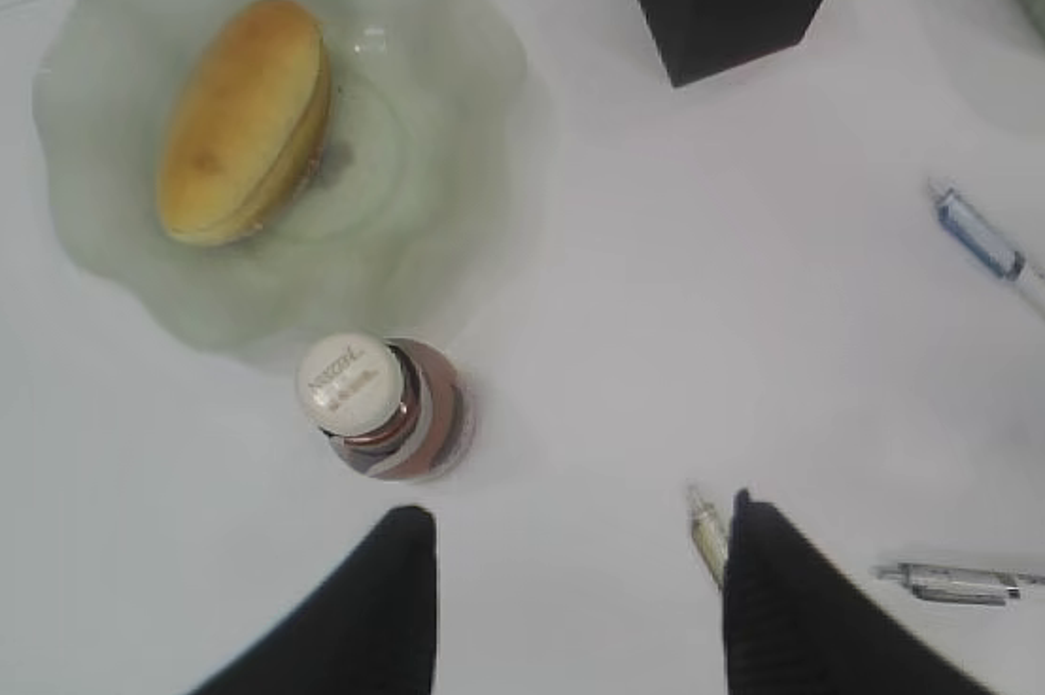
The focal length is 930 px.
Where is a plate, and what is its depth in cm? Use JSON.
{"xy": [395, 214], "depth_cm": 46.4}
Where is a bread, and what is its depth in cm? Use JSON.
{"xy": [252, 110], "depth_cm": 40.7}
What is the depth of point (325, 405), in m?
0.29
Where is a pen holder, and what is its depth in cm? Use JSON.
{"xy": [719, 16], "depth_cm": 41.8}
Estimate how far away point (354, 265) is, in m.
0.45
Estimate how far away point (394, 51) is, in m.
0.47
